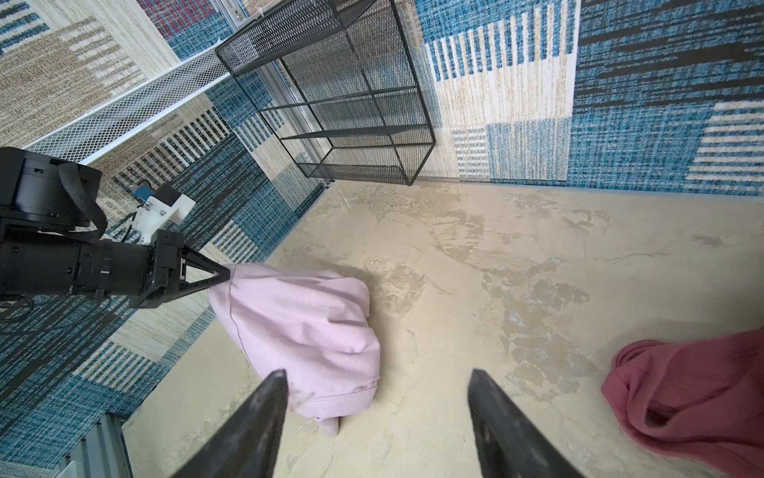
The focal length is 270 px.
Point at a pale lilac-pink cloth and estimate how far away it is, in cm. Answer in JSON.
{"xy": [293, 316], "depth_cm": 36.5}
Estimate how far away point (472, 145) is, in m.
0.533
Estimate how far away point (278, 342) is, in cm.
34.5
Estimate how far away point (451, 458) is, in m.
0.288
